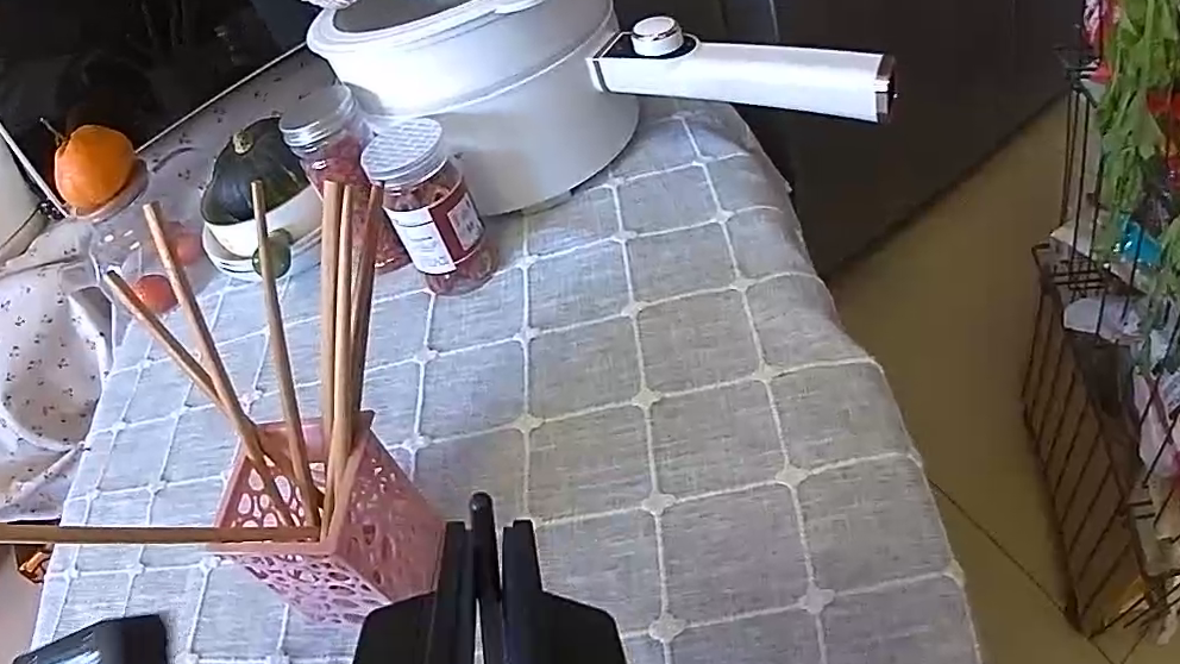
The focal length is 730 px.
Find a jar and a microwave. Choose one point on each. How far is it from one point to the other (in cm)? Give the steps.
Jar: at (426, 194), depth ≈ 47.1 cm
Microwave: at (142, 1), depth ≈ 58.4 cm
Difference across the image ≈ 37.7 cm
Depth difference = 58.4 - 47.1 = 11.3 cm
Total distance = √(difference across the image² + depth difference²) = √(37.7² + 11.3²) = 39.4 cm
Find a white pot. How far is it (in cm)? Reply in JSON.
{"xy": [485, 38], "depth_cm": 44.2}
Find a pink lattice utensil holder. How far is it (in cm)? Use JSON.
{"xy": [380, 549], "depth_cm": 34.1}
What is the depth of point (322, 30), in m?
0.510
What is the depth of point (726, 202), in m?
0.490
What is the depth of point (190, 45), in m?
0.635
